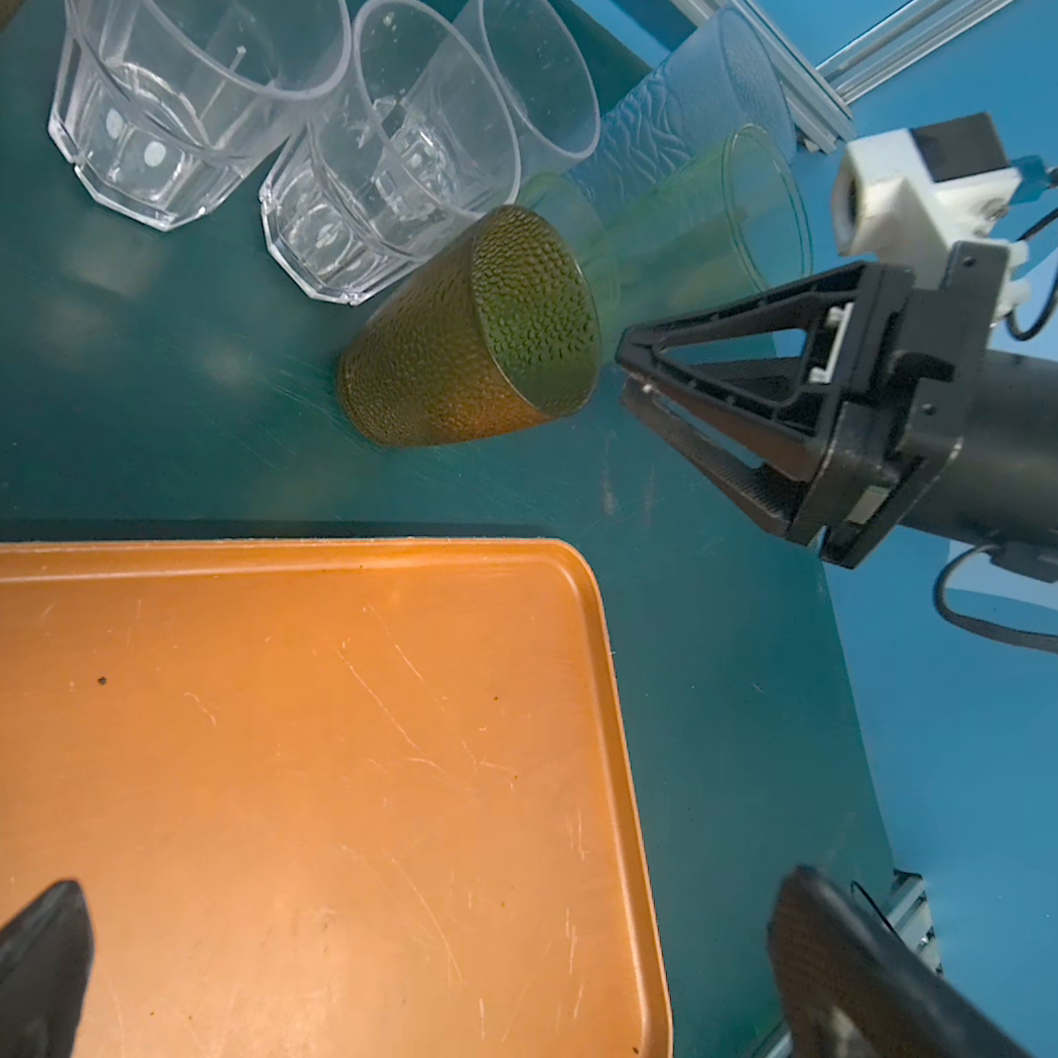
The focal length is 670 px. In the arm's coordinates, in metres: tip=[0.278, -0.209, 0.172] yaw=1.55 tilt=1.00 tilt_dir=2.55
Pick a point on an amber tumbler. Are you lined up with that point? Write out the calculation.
Amber tumbler: at (475, 359)
Where the gripper would land if lowered straight down: (96, 830)
Offset right in the image ≈ 0.080 m
Offset up in the image ≈ 0.142 m
Image right, in the arm's axes = (cos(yaw), sin(yaw)) = (cos(1.55), sin(1.55)) = (0.021, 1.000)
Image up, in the arm's axes = (-sin(yaw), cos(yaw)) = (-1.000, 0.021)
Move = offset right × image right + offset up × image up = 0.080 × (0.021, 1.000) + 0.142 × (-1.000, 0.021) = (-0.140, 0.083) m
Goal = tip + move = (0.278, -0.209) + (-0.140, 0.083) = (0.138, -0.126) m
Distance to move = √((-0.140)² + 0.083²) = 0.163 m
Lined up (within 0.02 m)? 0.163 ≥ 0.02, so no
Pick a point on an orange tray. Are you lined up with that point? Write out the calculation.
Orange tray: at (306, 741)
Where the gripper would land if lowered straight down: (96, 830)
Offset right in the image ≈ 0.071 m
Offset up in the image ≈ 0.024 m
Image right, in the arm's axes = (cos(yaw), sin(yaw)) = (cos(1.55), sin(1.55)) = (0.021, 1.000)
Image up, in the arm's axes = (-sin(yaw), cos(yaw)) = (-1.000, 0.021)
Move = offset right × image right + offset up × image up = 0.071 × (0.021, 1.000) + 0.024 × (-1.000, 0.021) = (-0.023, 0.072) m
Goal = tip + move = (0.278, -0.209) + (-0.023, 0.072) = (0.255, -0.137) m
Distance to move = √((-0.023)² + 0.072²) = 0.076 m
Lined up (within 0.02 m)? 0.076 ≥ 0.02, so no
